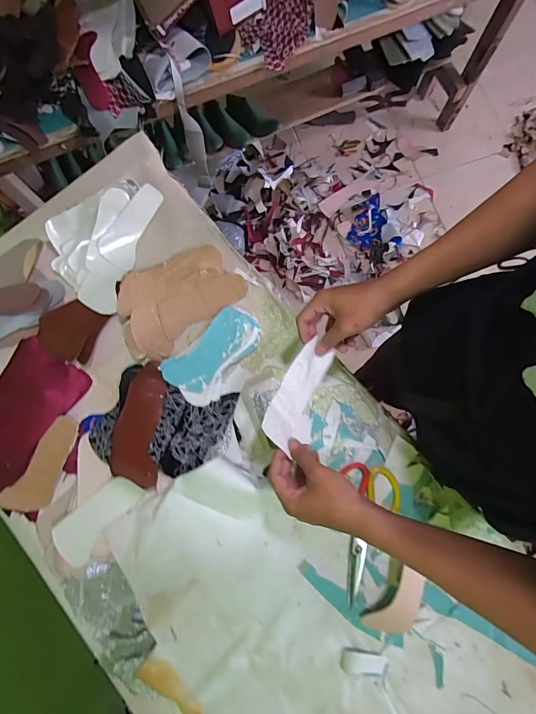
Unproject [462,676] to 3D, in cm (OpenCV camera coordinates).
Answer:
(29.2, 48.2, 55.2)

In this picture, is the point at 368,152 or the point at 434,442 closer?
the point at 434,442

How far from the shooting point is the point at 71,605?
590 mm

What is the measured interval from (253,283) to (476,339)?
398mm

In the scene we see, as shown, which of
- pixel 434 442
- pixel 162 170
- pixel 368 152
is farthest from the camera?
pixel 368 152

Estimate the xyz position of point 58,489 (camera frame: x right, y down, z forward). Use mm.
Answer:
(-352, 224, 618)

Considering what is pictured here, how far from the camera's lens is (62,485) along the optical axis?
0.62 metres

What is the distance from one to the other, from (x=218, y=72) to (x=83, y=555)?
41.91 inches

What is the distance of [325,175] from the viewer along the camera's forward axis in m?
1.53

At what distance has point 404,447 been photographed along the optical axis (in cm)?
60.7

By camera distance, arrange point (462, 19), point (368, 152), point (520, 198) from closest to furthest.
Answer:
point (520, 198) < point (462, 19) < point (368, 152)

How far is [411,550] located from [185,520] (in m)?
0.37

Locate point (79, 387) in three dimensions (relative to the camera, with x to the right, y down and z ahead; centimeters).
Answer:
(-32.9, 5.4, 64.1)

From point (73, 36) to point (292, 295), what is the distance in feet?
3.13

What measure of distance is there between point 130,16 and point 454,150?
1315 millimetres

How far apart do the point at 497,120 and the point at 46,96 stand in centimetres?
168.1

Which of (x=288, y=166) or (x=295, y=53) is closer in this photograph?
(x=295, y=53)

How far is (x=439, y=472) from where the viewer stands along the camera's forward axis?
1.730ft

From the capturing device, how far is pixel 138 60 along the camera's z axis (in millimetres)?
815

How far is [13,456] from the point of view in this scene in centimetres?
60.0

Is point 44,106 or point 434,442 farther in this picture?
point 44,106

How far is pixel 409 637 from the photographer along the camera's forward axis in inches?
22.08

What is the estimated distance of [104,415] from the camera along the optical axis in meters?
0.63
